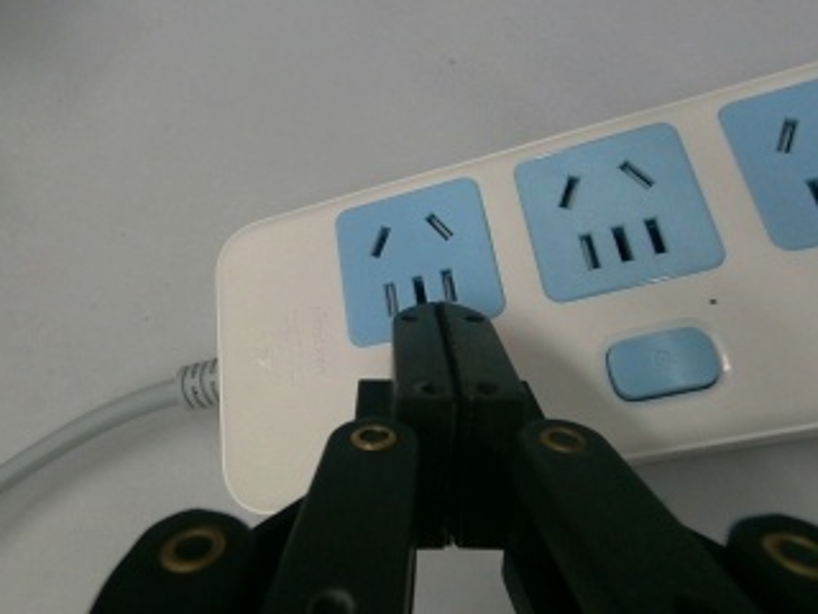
[request] Would the claim 'the end socket sits to the left of the blue switch button at (665, 359) from the camera's view' be accurate?
[reply] yes
[request] Would the horizontal pixel coordinate of the centre be smaller than that of the blue switch button at (665, 359)?
[reply] yes
[request] If pixel rows were numbered from the bottom of the photo upward, which of the blue switch button at (665, 359) or the end socket would sit on a higher-numbered row?
[reply] the end socket
